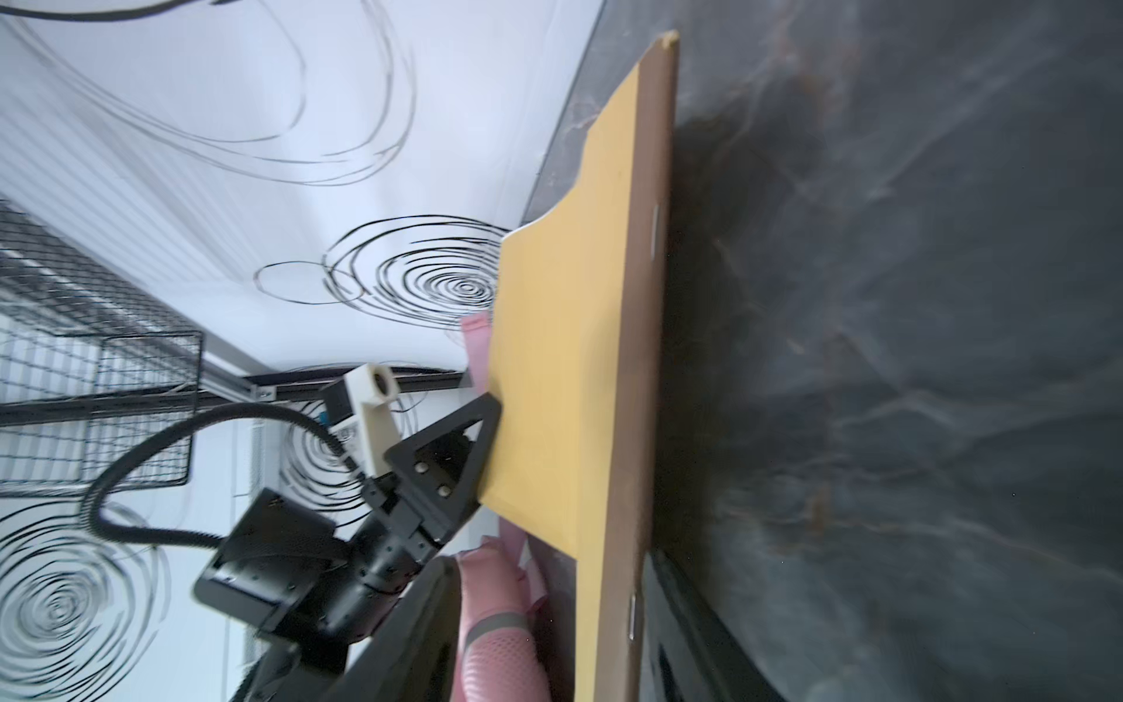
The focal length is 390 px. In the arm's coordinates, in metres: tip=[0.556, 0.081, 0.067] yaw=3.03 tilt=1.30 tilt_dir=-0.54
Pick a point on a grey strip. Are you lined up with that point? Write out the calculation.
Grey strip: pixel (509, 620)
Going straight down, the gripper lands at: (720, 537)
Offset right in the image ≈ -0.151 m
Offset up in the image ≈ -0.121 m
Image right, in the arm's axes = (cos(yaw), sin(yaw)) = (cos(3.03), sin(3.03)) = (-0.994, 0.111)
Image up, in the arm's axes = (-sin(yaw), cos(yaw)) = (-0.111, -0.994)
Move = offset right × image right + offset up × image up = -0.151 × (-0.994, 0.111) + (-0.121) × (-0.111, -0.994) = (0.164, 0.104) m
Goal = tip + move = (0.556, 0.081) + (0.164, 0.104) = (0.720, 0.185) m
Distance to move = √(0.164² + 0.104²) = 0.194 m
Lined up (within 0.02 m)? 0.194 ≥ 0.02, so no
